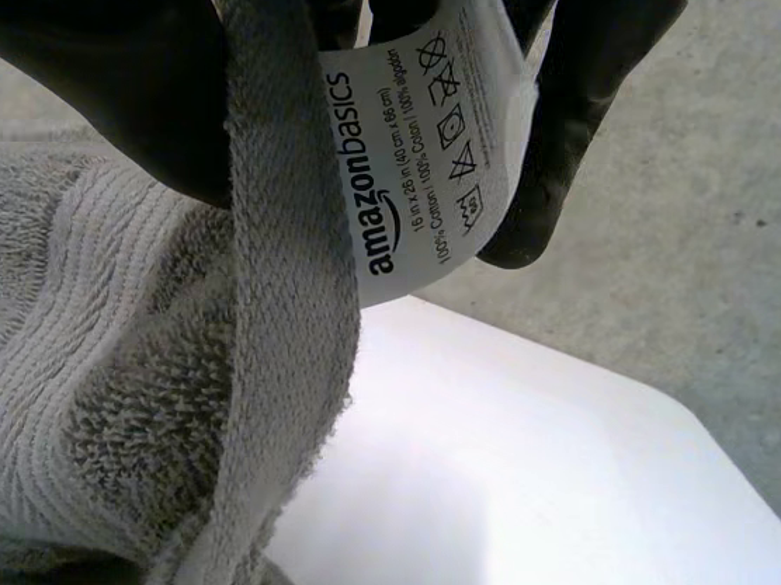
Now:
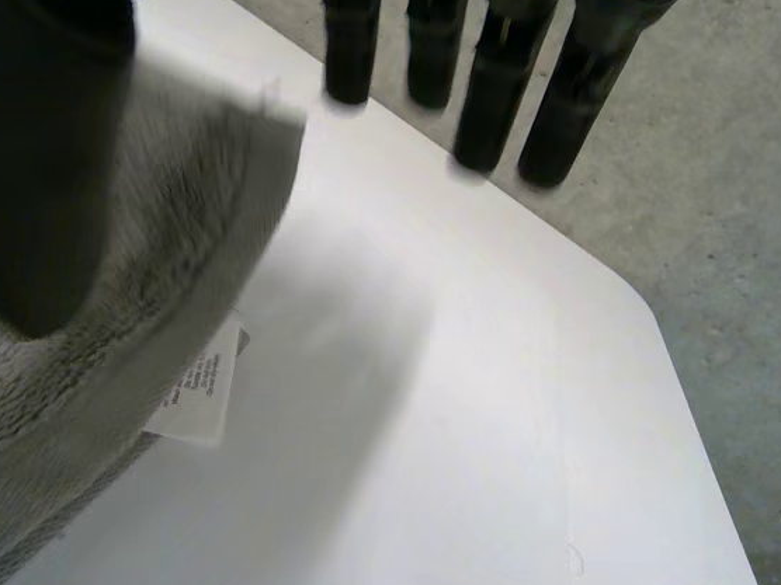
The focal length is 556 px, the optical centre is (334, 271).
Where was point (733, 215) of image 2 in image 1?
[722, 312]
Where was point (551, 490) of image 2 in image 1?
[647, 562]
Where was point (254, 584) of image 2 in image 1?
out of view
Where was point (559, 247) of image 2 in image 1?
[589, 373]
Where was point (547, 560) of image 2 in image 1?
out of view
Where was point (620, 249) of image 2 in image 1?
[641, 363]
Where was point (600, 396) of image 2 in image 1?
[665, 486]
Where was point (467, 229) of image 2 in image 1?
[508, 376]
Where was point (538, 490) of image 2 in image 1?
[637, 563]
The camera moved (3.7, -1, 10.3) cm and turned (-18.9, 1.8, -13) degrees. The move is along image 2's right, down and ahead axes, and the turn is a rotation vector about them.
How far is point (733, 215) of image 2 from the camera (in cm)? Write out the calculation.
Same point in image 1: (722, 312)
Lens distortion: small
With the camera's turn undone = (722, 312) rotated by (18.9, -1.8, 13) degrees = (700, 213)
Parallax in x = 700 - 733 = -33 px
Pixels from centre = 700 - 334 = 366 px
Depth = (focal length * move right - pixels from centre * move ahead) / parallax = (556 * 3.7 - 366 * 10.3) / (-33) = (2057.2 - 3769.8) / (-33) = -1712.6 / (-33) = 51.9 cm
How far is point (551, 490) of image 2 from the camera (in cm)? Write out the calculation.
Same point in image 1: (647, 562)
Lens distortion: small
With the camera's turn undone = (647, 562) rotated by (18.9, -1.8, 13) degrees = (545, 406)
Parallax in y = 406 - 490 = -84 px
Pixels from centre = 406 - 271 = 135 px
Depth = (focal length * move down - pixels from centre * move ahead) / parallax = (556 * (-1) - 135 * 10.3) / (-84) = (-556 - 1390.5) / (-84) = -1946.5 / (-84) = 23.2 cm
